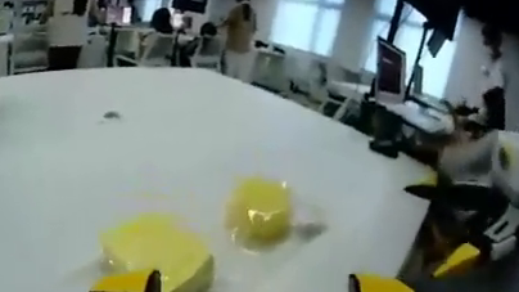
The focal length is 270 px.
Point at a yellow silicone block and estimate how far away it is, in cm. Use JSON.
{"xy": [260, 209], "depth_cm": 30.5}
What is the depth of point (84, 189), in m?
0.307
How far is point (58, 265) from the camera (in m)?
0.194
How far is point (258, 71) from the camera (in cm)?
502.7
